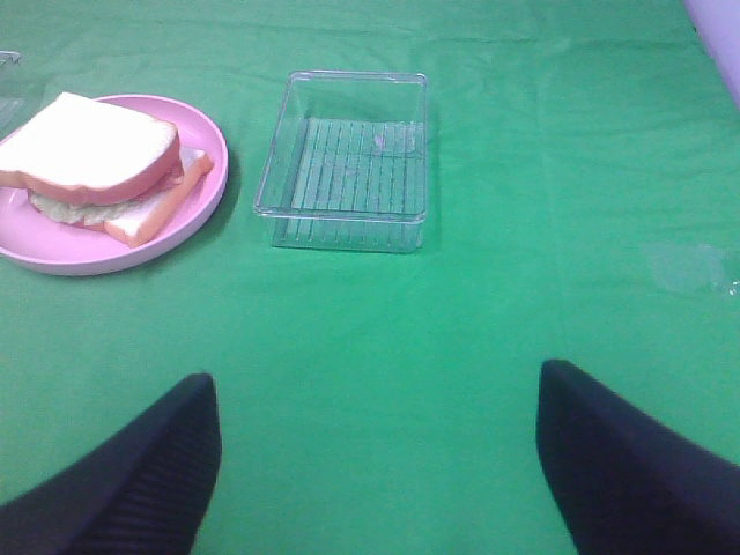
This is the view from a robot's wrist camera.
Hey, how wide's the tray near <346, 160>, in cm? 14.8cm, roughly.
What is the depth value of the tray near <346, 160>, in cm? Around 53.8cm.
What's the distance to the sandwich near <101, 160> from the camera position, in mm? The camera is 462mm from the sandwich near <101, 160>.
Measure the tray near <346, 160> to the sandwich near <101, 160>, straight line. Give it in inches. I'd say 8.1in.
